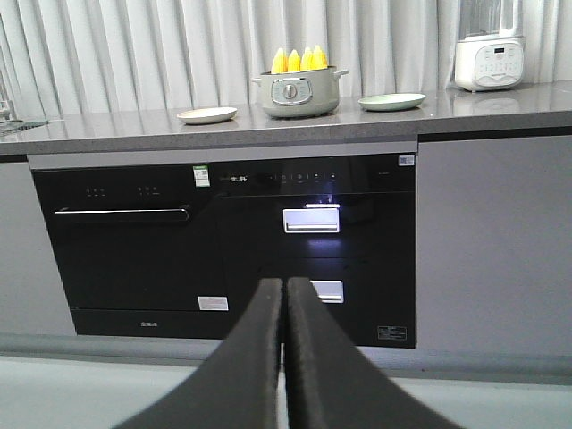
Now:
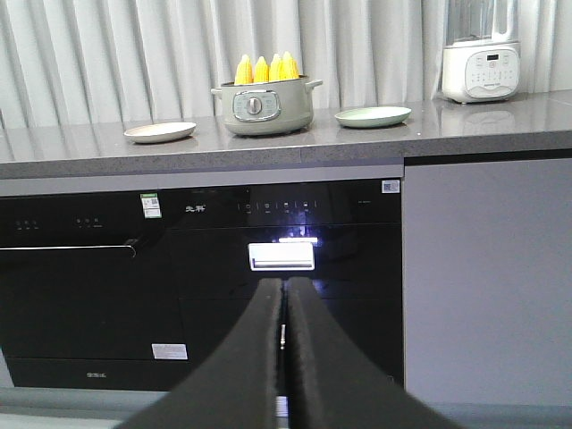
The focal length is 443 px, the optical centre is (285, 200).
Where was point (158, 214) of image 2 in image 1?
[207, 184]
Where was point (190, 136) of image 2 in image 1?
[231, 119]
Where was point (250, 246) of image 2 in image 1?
[284, 211]
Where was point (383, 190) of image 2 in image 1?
[400, 163]
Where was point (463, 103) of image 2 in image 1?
[473, 91]
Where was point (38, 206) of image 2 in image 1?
[106, 176]
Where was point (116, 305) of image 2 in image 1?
[169, 262]
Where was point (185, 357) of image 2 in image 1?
[226, 308]
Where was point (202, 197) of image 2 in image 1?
[245, 169]
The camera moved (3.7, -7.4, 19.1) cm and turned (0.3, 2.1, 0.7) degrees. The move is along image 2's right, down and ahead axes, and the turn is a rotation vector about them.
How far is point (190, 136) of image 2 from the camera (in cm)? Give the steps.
Same point in image 1: (231, 119)
Lens distortion: small
Without the rotation = (231, 119) rotated by (-0.3, -2.1, -0.7) degrees = (214, 122)
Parallax in x = 214 - 190 = 24 px
Pixels from centre = 214 - 285 = -71 px
Depth = (focal length * move right - pixels from centre * move ahead) / parallax = (443 * 3.7 - (-71) * 19.1) / 24 = (1639.1 - (-1356.1)) / 24 = 2995.2 / 24 = 124.8 cm
